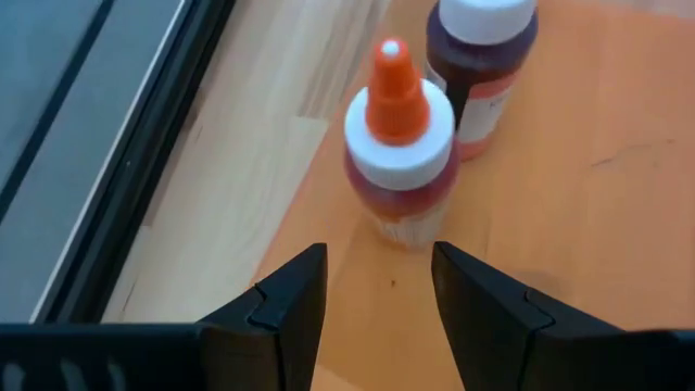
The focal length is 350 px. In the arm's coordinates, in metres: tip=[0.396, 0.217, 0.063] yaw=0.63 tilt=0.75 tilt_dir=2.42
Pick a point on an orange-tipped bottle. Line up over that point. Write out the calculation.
Orange-tipped bottle: at (399, 152)
Spot straight below the gripper: (397, 286)
Offset right in the image ~ 0.008 m
Offset up in the image ~ 0.025 m
Image right, in the arm's axes = (cos(yaw), sin(yaw)) = (cos(0.63), sin(0.63)) = (0.808, 0.589)
Image up, in the arm's axes = (-sin(yaw), cos(yaw)) = (-0.589, 0.808)
Move = offset right * image right + offset up * image up = 0.008 * (0.808, 0.589) + 0.025 * (-0.589, 0.808) = (-0.008, 0.025) m
New position = tip + move = (0.396, 0.217) + (-0.008, 0.025) = (0.388, 0.242) m
Distance to move = sqrt((-0.008)**2 + 0.025**2) = 0.026 m
Lined up to begin with (within 0.02 m)? 0.026 >= 0.02, so no
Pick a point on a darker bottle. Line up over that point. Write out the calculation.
Darker bottle: at (481, 54)
Spot straight below the gripper: (397, 286)
Offset right in the image ~ 0.036 m
Offset up in the image ~ 0.061 m
Image right, in the arm's axes = (cos(yaw), sin(yaw)) = (cos(0.63), sin(0.63)) = (0.808, 0.589)
Image up, in the arm's axes = (-sin(yaw), cos(yaw)) = (-0.589, 0.808)
Move = offset right * image right + offset up * image up = 0.036 * (0.808, 0.589) + 0.061 * (-0.589, 0.808) = (-0.007, 0.070) m
New position = tip + move = (0.396, 0.217) + (-0.007, 0.070) = (0.389, 0.287) m
Distance to move = sqrt((-0.007)**2 + 0.070**2) = 0.070 m
Lined up to begin with (within 0.02 m)? 0.070 >= 0.02, so no
